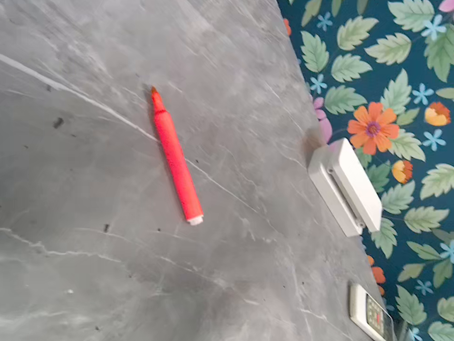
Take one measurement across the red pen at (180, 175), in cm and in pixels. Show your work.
Physical span ≈ 12.3 cm
Opposite edges: (152, 88), (197, 224)
Span in the image = √((197 - 152)² + (224 - 88)²) = 143 px
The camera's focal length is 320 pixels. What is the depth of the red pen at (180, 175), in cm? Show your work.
Depth = focal length · physical span / span in the image = 320 · 12.3 / 143 = 27.5 cm
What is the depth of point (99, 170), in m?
0.242
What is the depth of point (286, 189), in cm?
43.3
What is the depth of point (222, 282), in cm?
30.6
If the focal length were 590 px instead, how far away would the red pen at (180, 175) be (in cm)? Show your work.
Depth = focal length · physical span / span in the image = 590 · 12.3 / 143 = 50.7 cm
